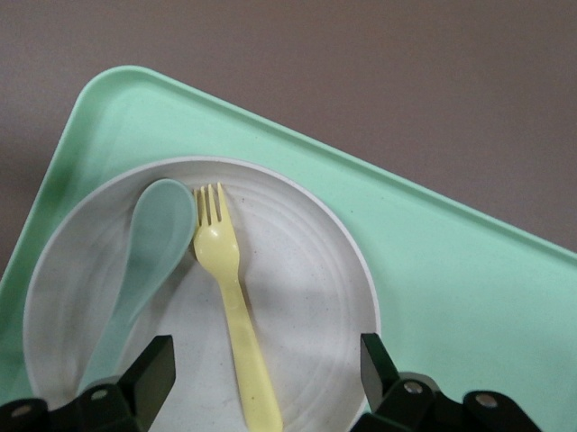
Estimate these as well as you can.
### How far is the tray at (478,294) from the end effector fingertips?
141 mm

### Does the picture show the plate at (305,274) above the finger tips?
yes

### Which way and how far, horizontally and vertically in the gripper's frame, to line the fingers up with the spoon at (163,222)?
left by 61 mm, up by 53 mm

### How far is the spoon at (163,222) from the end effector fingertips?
90 mm

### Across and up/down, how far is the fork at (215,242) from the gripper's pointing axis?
left by 32 mm, up by 41 mm

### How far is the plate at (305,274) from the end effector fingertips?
60 mm

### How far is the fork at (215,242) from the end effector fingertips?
67 mm

